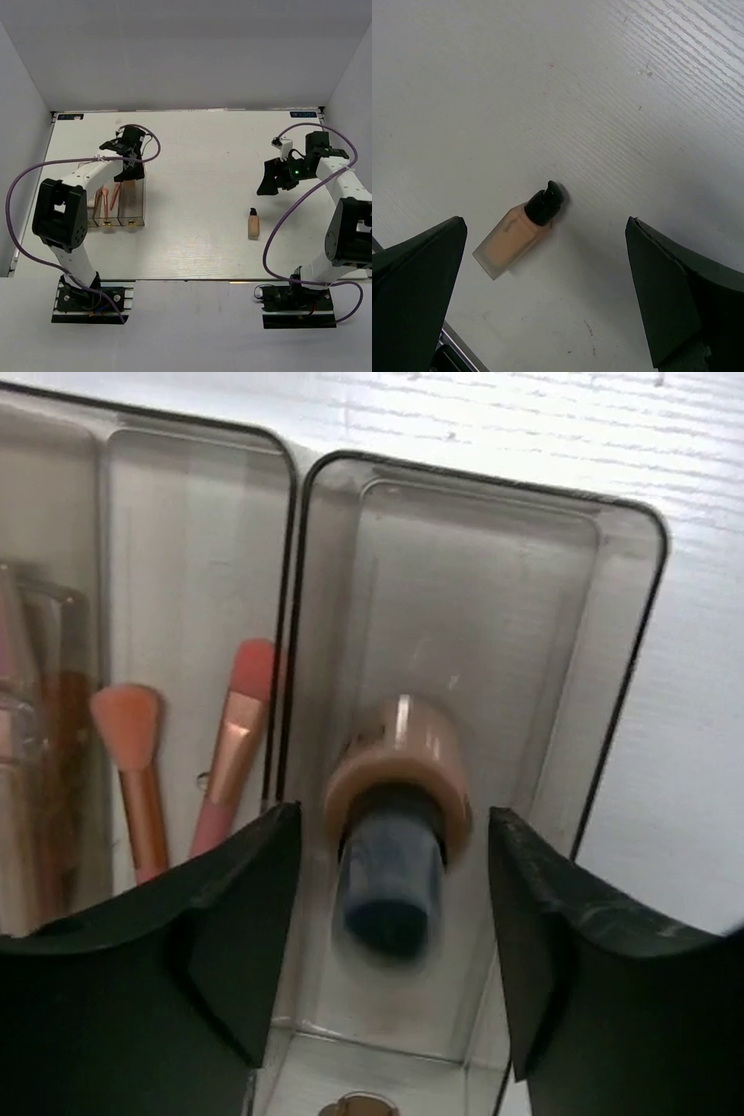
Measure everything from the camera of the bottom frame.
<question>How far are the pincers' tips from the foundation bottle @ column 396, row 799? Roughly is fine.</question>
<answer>Around 18 mm.</answer>
